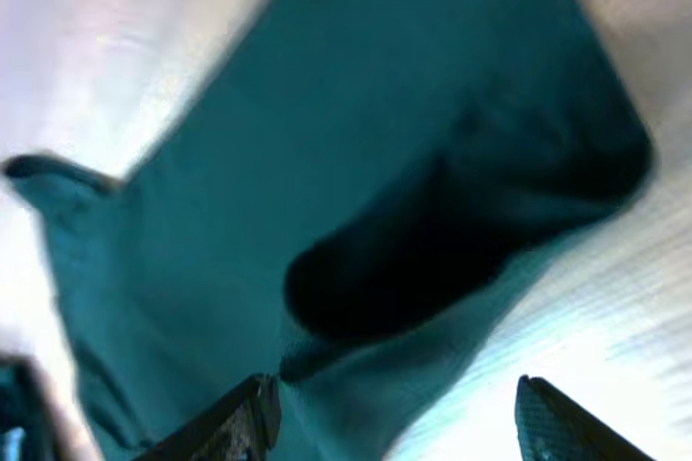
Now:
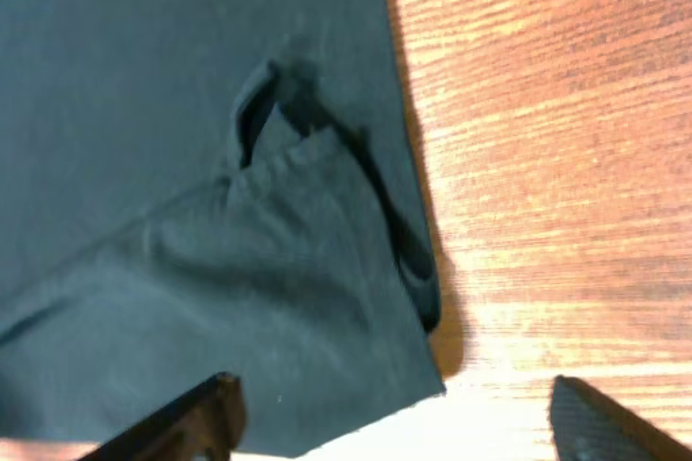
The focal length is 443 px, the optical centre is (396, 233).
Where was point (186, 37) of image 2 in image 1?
[206, 207]
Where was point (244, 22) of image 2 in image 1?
[233, 186]
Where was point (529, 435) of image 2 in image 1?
[489, 378]
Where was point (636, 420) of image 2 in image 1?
on the gripper
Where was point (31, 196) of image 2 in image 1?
[153, 343]
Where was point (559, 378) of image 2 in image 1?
on the gripper
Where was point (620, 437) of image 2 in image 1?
on the gripper
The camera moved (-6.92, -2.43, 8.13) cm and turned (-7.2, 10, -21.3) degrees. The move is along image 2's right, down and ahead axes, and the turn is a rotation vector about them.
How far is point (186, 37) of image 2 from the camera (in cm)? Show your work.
Match in image 1: (206, 207)
Lens distortion: small
With the camera's turn undone = (206, 207) rotated by (7.2, -10, 21.3) degrees = (138, 55)
Disparity in x = 138 - 186 = -48 px
Pixels from centre = 138 - 396 = -258 px
Depth = (focal length · move right - pixels from centre · move ahead) / disparity = (443 · (-6.92) - (-258) · 8.13) / (-48) = (-3065.56 - (-2097.54)) / (-48) = -968.02 / (-48) = 20.2 cm
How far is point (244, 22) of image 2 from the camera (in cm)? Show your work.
Match in image 1: (233, 186)
Lens distortion: small
With the camera's turn undone = (233, 186) rotated by (7.2, -10, 21.3) degrees = (177, 45)
Disparity in x = 177 - 244 = -67 px
Pixels from centre = 177 - 396 = -219 px
Depth = (focal length · move right - pixels from centre · move ahead) / disparity = (443 · (-6.92) - (-219) · 8.13) / (-67) = (-3065.56 - (-1780.47)) / (-67) = -1285.09 / (-67) = 19.2 cm
